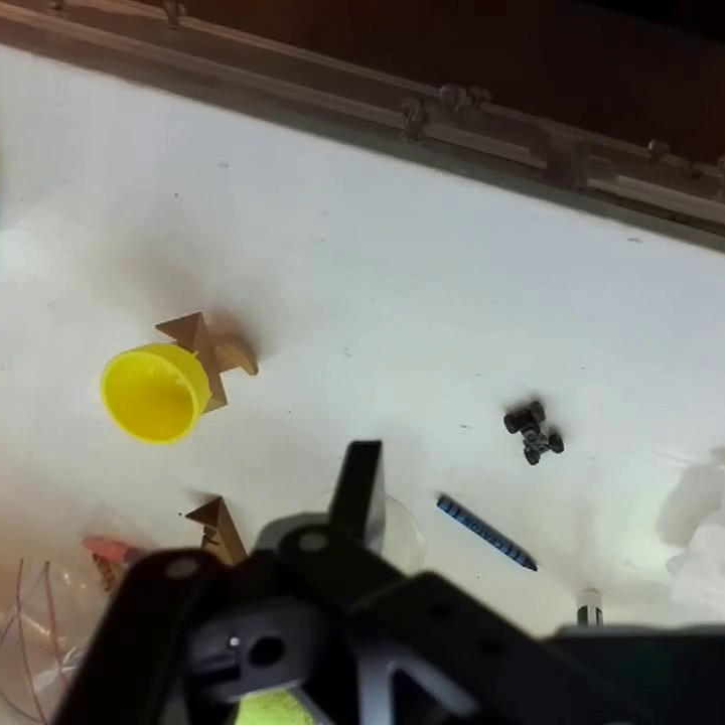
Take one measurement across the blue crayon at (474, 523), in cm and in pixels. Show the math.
Actual size ~ 8.6 cm
Opposite edges: (438, 498), (537, 568)
Size in the image = sqrt((537 - 438)**2 + (568 - 498)**2) = 121 px
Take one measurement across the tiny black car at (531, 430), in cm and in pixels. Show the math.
Actual size ~ 3.2 cm
Opposite edges: (519, 409), (544, 451)
Size in the image = sqrt((544 - 519)**2 + (451 - 409)**2) = 49 px
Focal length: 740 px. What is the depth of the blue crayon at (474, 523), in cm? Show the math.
Distance from the camera = focal length * actual size / size in the image = 740 * 8.6 / 121 = 52.6 cm
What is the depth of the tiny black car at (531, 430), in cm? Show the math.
Distance from the camera = focal length * actual size / size in the image = 740 * 3.2 / 49 = 48.3 cm
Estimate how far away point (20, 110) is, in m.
0.453
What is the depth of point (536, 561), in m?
0.519
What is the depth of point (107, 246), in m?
0.479
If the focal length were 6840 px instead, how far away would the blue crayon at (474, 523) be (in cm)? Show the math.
Distance from the camera = focal length * actual size / size in the image = 6840 * 8.6 / 121 = 486.1 cm
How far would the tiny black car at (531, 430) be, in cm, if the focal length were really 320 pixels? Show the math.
Distance from the camera = focal length * actual size / size in the image = 320 * 3.2 / 49 = 20.9 cm
